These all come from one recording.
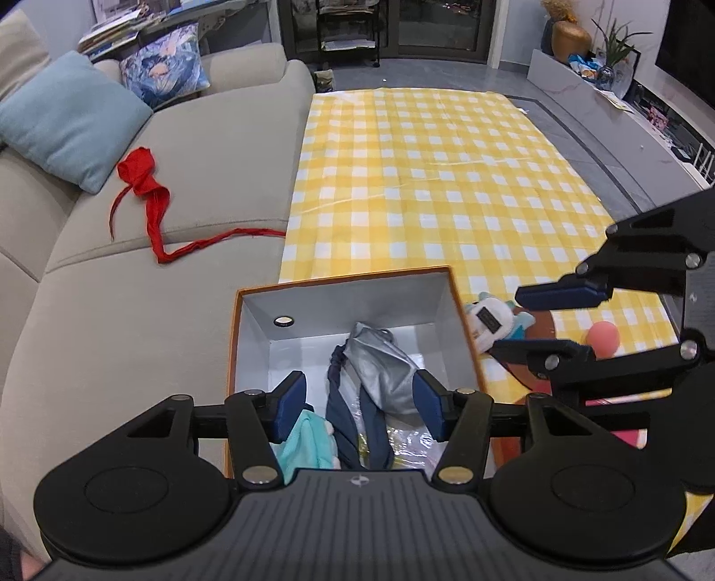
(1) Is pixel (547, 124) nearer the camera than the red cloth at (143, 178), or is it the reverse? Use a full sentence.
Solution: Comparing pixel (547, 124) and the red cloth at (143, 178), the smaller distance from the camera belongs to the red cloth at (143, 178).
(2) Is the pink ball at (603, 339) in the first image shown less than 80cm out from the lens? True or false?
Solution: True.
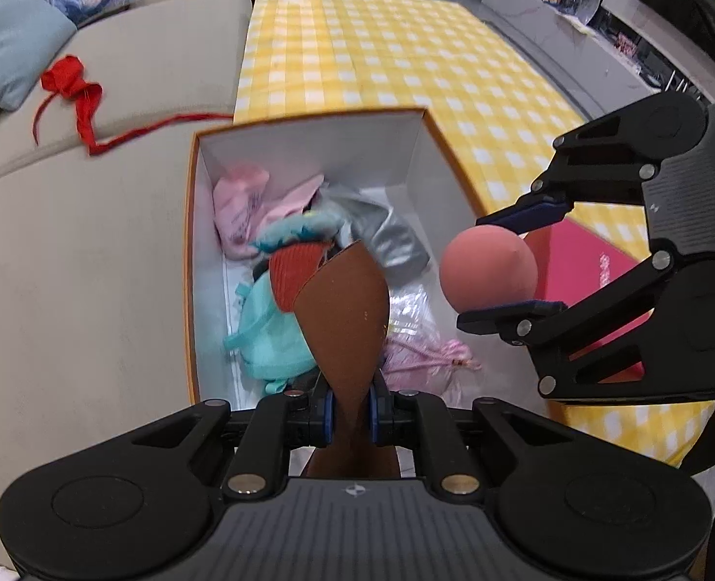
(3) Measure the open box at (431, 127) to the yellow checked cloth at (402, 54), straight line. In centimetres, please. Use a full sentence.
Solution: From the open box at (431, 127) to the yellow checked cloth at (402, 54) it is 40.5cm.
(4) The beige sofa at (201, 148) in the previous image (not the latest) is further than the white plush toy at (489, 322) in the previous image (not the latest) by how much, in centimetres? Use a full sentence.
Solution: The camera's distance to the beige sofa at (201, 148) in the previous image (not the latest) is greater than its distance to the white plush toy at (489, 322) in the previous image (not the latest) by 28.0cm.
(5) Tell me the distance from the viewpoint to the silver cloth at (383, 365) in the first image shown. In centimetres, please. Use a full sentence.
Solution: From where the picture was taken, the silver cloth at (383, 365) in the first image shown is about 34.0cm away.
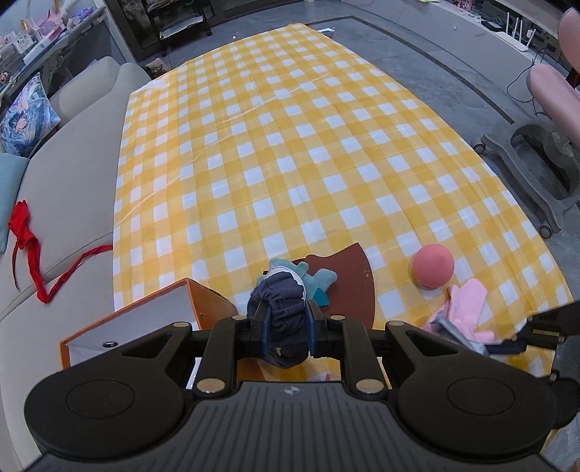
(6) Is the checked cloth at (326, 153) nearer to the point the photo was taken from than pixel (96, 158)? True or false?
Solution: True.
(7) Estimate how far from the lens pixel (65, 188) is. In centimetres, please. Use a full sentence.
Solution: In camera coordinates, pixel (65, 188) has a depth of 50.5cm.
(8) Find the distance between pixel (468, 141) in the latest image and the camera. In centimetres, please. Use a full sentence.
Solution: The camera is separated from pixel (468, 141) in the latest image by 88.0cm.
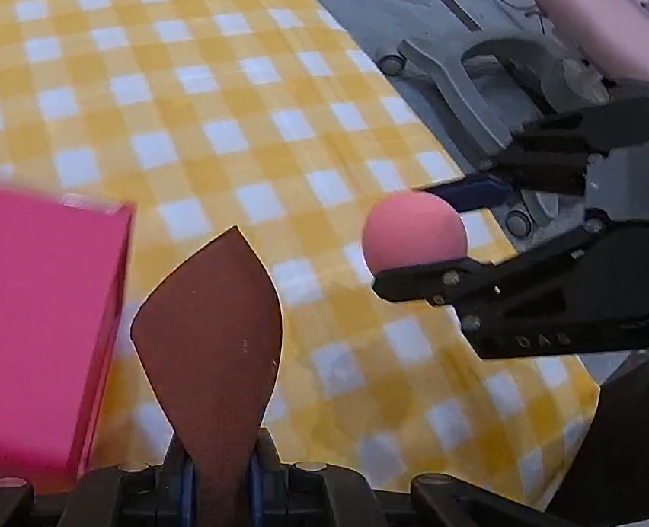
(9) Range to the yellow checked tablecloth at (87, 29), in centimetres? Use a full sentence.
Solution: The depth of the yellow checked tablecloth at (87, 29) is 42.2cm.
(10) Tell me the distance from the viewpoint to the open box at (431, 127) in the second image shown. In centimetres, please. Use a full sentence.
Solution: The camera is separated from the open box at (431, 127) in the second image shown by 30.7cm.
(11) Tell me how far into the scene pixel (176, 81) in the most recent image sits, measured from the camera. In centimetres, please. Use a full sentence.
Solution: Pixel (176, 81) in the most recent image sits 42.2cm from the camera.
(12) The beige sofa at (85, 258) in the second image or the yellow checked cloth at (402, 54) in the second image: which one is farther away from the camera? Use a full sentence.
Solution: Given the beige sofa at (85, 258) in the second image and the yellow checked cloth at (402, 54) in the second image, the farther one from the lens is the yellow checked cloth.
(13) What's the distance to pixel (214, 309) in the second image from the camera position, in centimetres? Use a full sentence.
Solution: The scene depth at pixel (214, 309) in the second image is 27.4cm.
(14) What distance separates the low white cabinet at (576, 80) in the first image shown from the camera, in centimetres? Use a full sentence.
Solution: The low white cabinet at (576, 80) in the first image shown lies at roughly 151.2cm from the camera.
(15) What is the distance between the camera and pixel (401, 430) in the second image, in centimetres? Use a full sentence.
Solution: Pixel (401, 430) in the second image lies at roughly 10.0cm from the camera.
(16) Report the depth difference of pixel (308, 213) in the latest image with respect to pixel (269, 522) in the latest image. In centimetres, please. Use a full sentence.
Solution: Relative to pixel (269, 522) in the latest image, pixel (308, 213) in the latest image is further back by 30.4cm.
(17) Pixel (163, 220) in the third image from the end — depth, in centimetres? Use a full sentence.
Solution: Relative to the camera, pixel (163, 220) in the third image from the end sits at a depth of 35.7cm.
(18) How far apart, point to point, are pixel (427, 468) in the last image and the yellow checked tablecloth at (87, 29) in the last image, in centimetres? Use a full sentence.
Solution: The distance separating pixel (427, 468) in the last image and the yellow checked tablecloth at (87, 29) in the last image is roughly 42.6cm.
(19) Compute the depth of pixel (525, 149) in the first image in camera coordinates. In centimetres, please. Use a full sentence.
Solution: The photo places pixel (525, 149) in the first image at a depth of 66.2cm.
